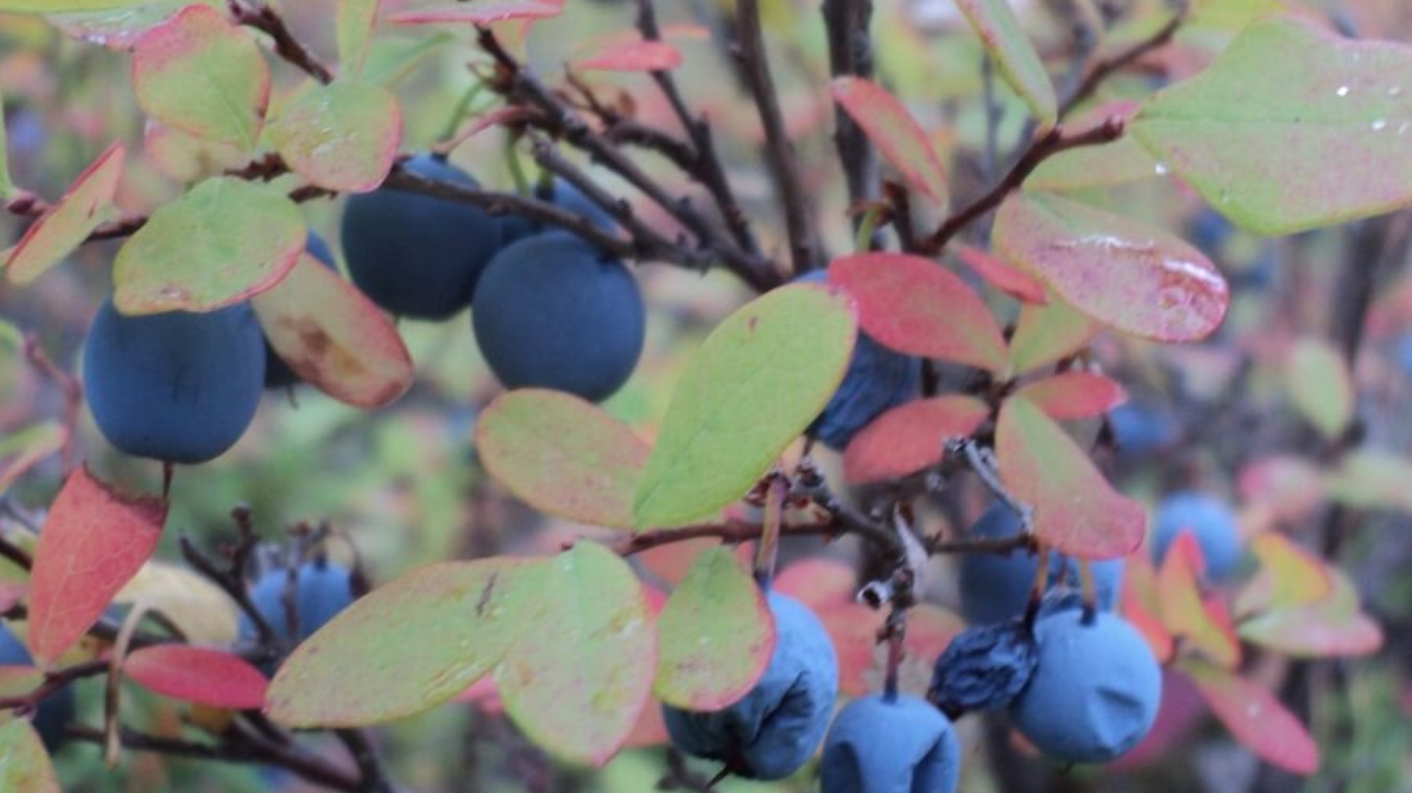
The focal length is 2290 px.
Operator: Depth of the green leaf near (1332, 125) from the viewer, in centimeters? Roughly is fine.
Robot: 12 centimeters.
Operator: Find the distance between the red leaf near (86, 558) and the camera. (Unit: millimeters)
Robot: 129 millimeters.
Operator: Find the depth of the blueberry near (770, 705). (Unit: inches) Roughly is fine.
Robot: 5 inches.
